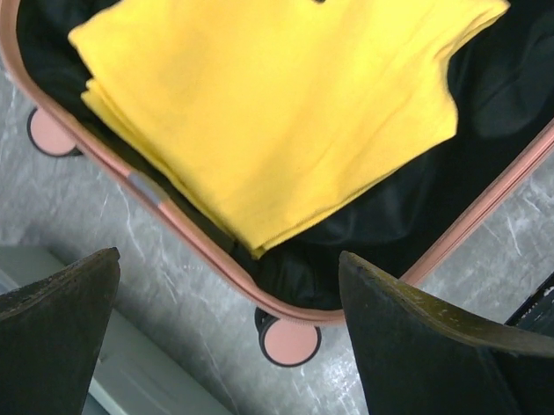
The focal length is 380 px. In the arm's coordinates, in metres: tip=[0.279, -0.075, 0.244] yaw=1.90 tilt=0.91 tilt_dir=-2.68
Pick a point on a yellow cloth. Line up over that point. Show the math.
Yellow cloth: at (278, 98)
Going straight down, the gripper lands at: (268, 238)
Offset right in the image ≈ 0.006 m
Offset up in the image ≈ 0.116 m
Image right, in the arm's axes = (cos(yaw), sin(yaw)) = (cos(1.90), sin(1.90)) = (-0.323, 0.946)
Image up, in the arm's axes = (-sin(yaw), cos(yaw)) = (-0.946, -0.323)
Move = offset right * image right + offset up * image up = 0.006 * (-0.323, 0.946) + 0.116 * (-0.946, -0.323) = (-0.112, -0.032) m
Goal = tip + move = (0.279, -0.075) + (-0.112, -0.032) = (0.167, -0.107) m
Distance to move = sqrt((-0.112)^2 + (-0.032)^2) = 0.116 m
Lined up before the move (within 0.02 m)? 0.116 >= 0.02, so no
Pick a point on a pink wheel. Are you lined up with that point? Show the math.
Pink wheel: at (50, 140)
Going straight down, the gripper lands at: (268, 238)
Offset right in the image ≈ -0.211 m
Offset up in the image ≈ 0.089 m
Image right, in the arm's axes = (cos(yaw), sin(yaw)) = (cos(1.90), sin(1.90)) = (-0.323, 0.946)
Image up, in the arm's axes = (-sin(yaw), cos(yaw)) = (-0.946, -0.323)
Move = offset right * image right + offset up * image up = -0.211 * (-0.323, 0.946) + 0.089 * (-0.946, -0.323) = (-0.016, -0.228) m
Goal = tip + move = (0.279, -0.075) + (-0.016, -0.228) = (0.263, -0.303) m
Distance to move = sqrt((-0.016)^2 + (-0.228)^2) = 0.229 m
Lined up (within 0.02 m)? 0.229 >= 0.02, so no
